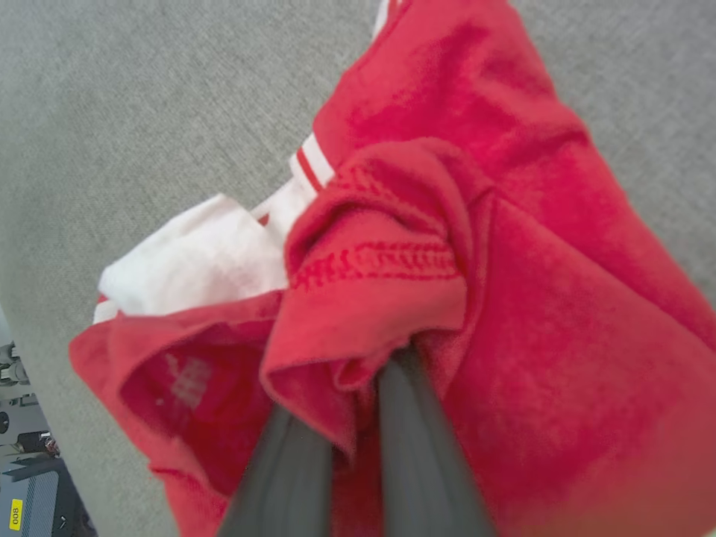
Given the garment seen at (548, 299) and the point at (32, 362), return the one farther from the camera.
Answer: the point at (32, 362)
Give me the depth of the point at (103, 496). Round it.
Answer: ~13 centimeters
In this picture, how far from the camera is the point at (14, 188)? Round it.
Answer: ~17 centimeters
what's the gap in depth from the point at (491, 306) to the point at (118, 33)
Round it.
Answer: ~6 centimeters
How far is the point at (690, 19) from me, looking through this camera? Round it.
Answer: ~10 centimeters
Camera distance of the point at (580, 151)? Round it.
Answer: ~9 centimeters
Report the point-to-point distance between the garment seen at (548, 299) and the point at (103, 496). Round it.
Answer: ~17 centimeters
